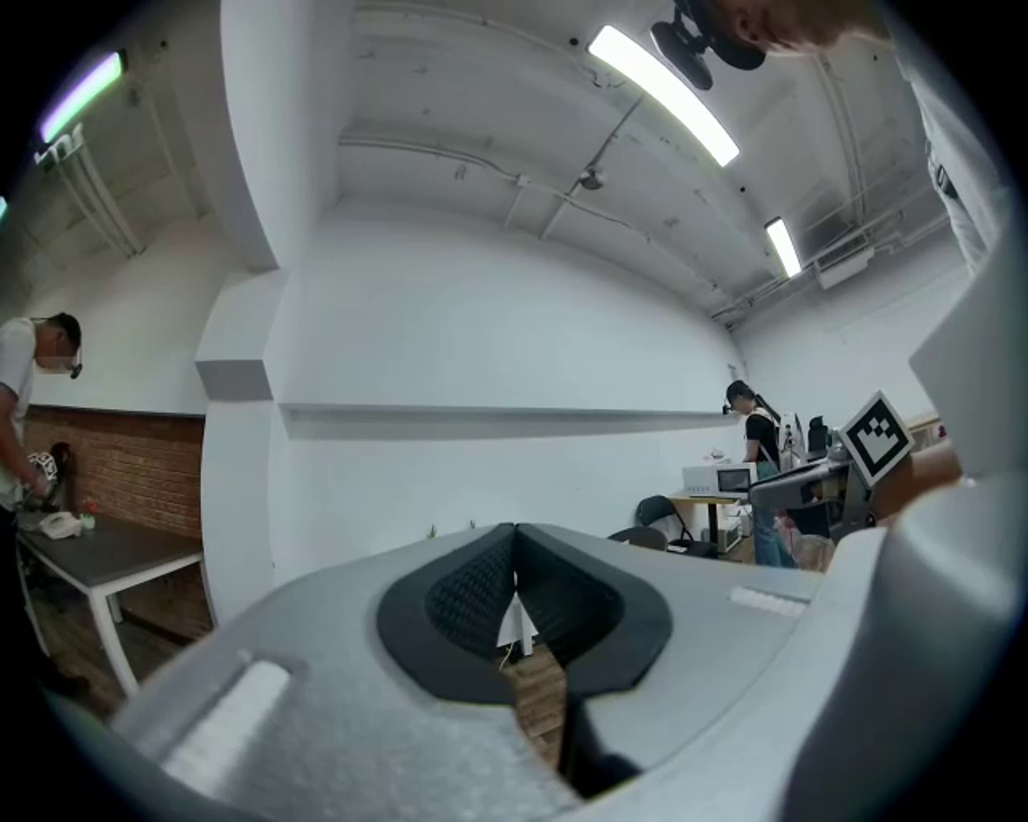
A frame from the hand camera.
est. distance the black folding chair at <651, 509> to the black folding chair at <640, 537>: 0.409 m
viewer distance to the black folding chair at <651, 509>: 1.709 m
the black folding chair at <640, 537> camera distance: 1.396 m
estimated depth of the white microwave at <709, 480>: 1.584 m
